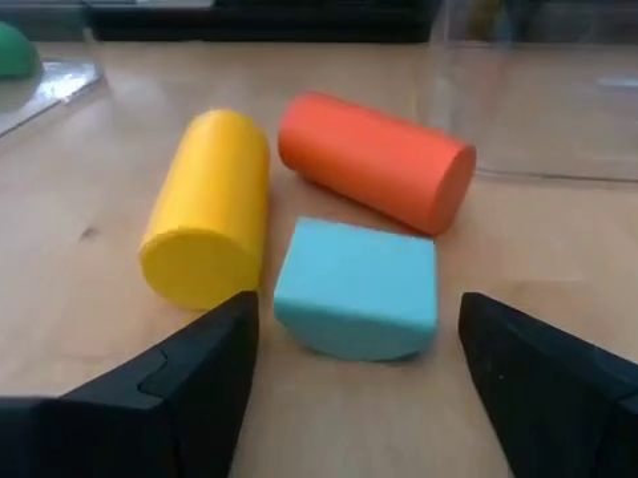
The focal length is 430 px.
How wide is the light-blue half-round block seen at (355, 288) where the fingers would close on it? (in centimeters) ~3.7 centimeters
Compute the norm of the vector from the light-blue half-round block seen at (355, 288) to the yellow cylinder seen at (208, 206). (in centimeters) ~4.2 centimeters
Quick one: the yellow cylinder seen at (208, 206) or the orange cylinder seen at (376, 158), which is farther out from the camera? the orange cylinder
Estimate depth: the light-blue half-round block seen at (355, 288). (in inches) ~3.9 inches
